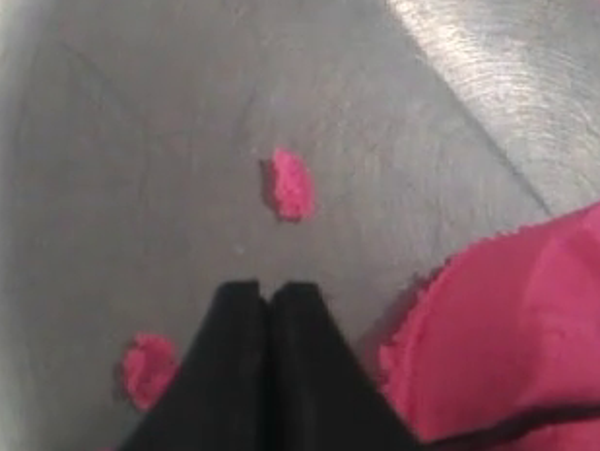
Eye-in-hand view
1. What's the camera depth reading for the plate seen at 68,67? In centimeters, please. Format: JSON
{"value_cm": 15.6}
2. Say whether the spot at pixel 16,183 is located less than 20 cm from the camera that shot this. Format: JSON
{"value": true}
3. whats closer to the camera the spot at pixel 224,187 or the spot at pixel 65,428
Format: JSON
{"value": "spot at pixel 65,428"}
